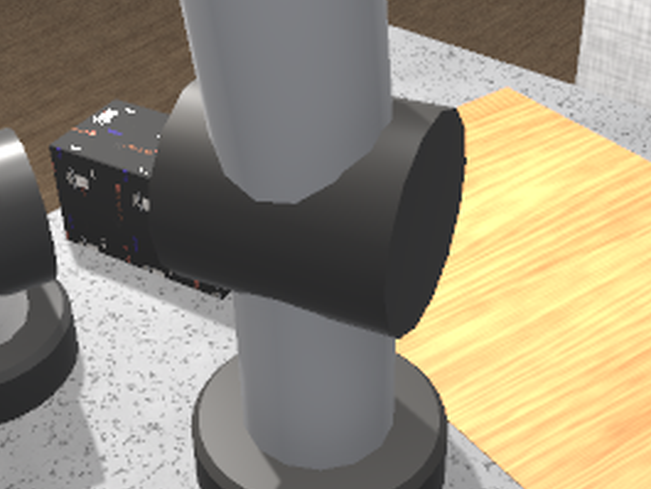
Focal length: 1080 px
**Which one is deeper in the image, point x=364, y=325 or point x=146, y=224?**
point x=146, y=224

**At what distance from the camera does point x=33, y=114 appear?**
approx. 264.0 cm

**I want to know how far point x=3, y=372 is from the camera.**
approx. 54.2 cm

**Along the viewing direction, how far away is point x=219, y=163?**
approx. 40.9 cm

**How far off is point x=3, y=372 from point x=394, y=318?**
approx. 23.2 cm

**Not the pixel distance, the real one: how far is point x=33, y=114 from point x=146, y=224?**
approx. 212.3 cm

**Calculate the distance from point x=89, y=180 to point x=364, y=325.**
approx. 27.9 cm

